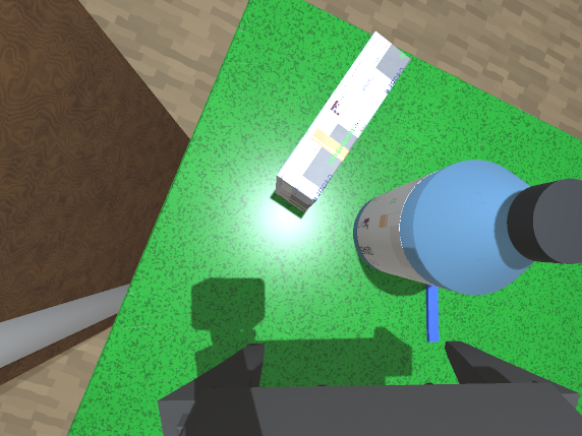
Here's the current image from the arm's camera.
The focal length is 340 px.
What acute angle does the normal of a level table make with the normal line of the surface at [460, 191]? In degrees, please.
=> 59°.
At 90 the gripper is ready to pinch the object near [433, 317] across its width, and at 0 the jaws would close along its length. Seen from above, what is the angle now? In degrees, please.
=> 89°.
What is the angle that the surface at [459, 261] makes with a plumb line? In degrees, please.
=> 31°.
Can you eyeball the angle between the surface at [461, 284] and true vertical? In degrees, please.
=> 31°.
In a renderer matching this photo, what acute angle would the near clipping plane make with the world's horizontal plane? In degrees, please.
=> 5°.
